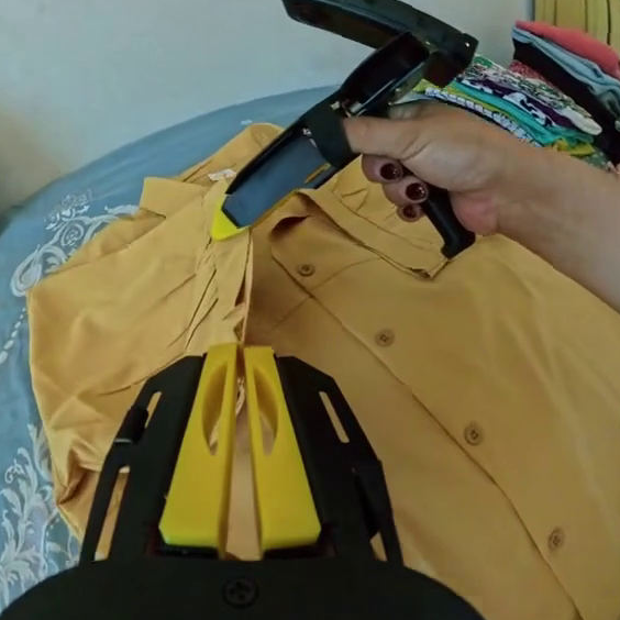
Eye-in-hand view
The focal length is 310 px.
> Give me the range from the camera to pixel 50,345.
Approx. 273 mm
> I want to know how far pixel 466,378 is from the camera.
Approx. 272 mm
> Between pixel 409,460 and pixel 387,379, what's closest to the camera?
Pixel 409,460
